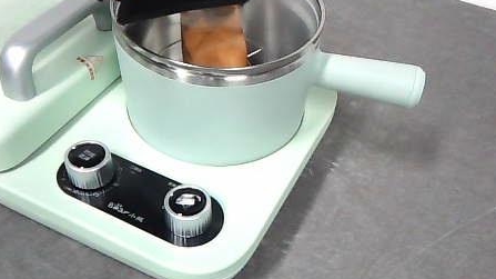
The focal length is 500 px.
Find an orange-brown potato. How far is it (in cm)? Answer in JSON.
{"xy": [214, 39], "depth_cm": 36.6}
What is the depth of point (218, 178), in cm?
38.7
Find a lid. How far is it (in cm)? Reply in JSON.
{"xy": [286, 3], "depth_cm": 40.6}
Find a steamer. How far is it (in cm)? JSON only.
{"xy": [216, 105], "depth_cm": 34.6}
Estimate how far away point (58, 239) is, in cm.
40.9
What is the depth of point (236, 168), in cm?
39.5
